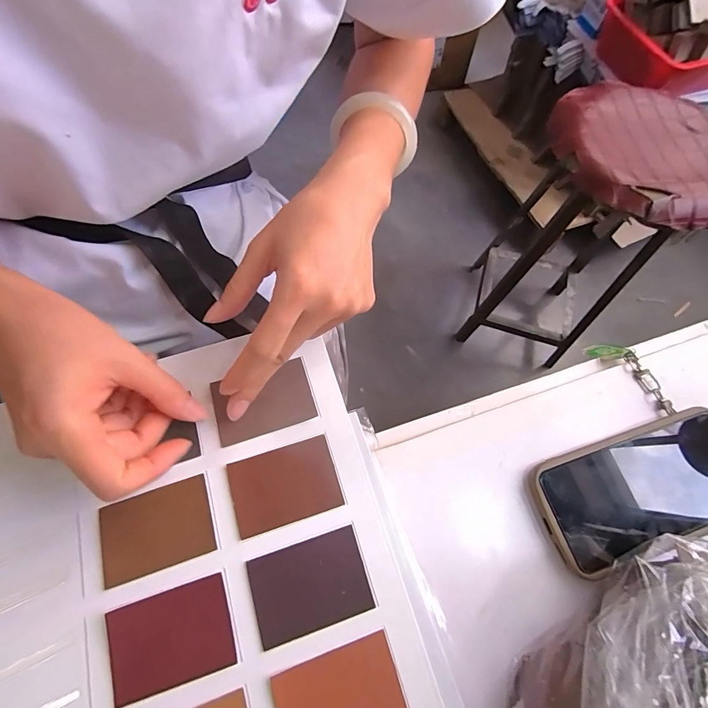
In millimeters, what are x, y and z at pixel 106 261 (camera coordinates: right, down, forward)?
(-175, -66, 275)

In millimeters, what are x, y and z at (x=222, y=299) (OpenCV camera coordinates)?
(-86, -35, 254)

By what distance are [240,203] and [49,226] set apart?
13.6cm

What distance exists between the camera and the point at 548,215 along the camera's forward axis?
48.27 inches

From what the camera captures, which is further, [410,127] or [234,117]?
[410,127]

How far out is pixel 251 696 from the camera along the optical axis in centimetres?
21.4

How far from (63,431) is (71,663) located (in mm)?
142

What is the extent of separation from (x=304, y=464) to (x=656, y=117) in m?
0.891

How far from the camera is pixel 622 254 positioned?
1.248 m

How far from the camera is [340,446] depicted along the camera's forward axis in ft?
0.877

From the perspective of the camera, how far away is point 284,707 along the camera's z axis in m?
0.213

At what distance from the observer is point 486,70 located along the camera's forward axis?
5.217ft

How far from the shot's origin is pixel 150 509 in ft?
0.819

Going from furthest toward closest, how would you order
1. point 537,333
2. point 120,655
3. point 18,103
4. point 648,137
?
1. point 537,333
2. point 648,137
3. point 120,655
4. point 18,103

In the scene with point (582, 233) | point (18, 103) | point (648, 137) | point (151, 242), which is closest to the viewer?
point (18, 103)

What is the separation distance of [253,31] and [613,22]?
4.139ft

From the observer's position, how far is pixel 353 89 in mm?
331

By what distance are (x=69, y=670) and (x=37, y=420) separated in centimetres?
14.9

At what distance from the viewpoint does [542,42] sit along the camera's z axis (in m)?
1.204

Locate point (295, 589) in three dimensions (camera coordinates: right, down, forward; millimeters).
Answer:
(-35, 141, 233)

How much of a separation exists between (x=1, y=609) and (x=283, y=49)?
36.0 cm

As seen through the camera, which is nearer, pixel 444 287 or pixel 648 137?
pixel 648 137

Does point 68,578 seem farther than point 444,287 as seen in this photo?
No
